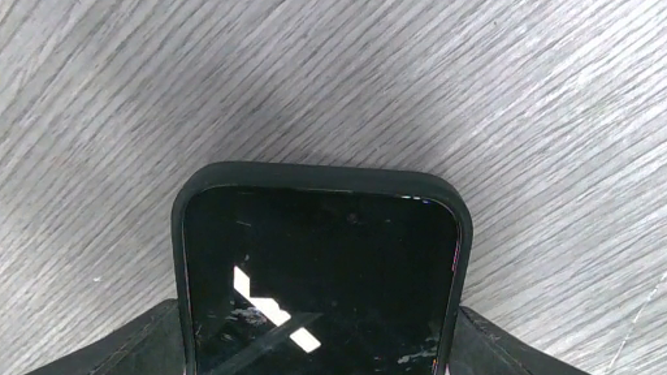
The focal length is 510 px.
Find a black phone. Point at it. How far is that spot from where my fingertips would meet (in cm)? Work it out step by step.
Where the fingertips would meet: at (316, 323), depth ≈ 14.9 cm
Black phone: at (319, 274), depth ≈ 13.2 cm
Forward = object depth − fingertip depth = 13.2 − 14.9 = -1.7 cm
Right of the fingertips ≈ 0.1 cm
Down from the fingertips ≈ -1.5 cm
Straight-line distance = √(forward² + right² + down²) = √((-1.7)² + 0.1² + (-1.5)²) = 2.3 cm
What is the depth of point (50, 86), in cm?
13.4
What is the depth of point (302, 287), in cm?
13.4
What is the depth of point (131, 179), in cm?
14.2
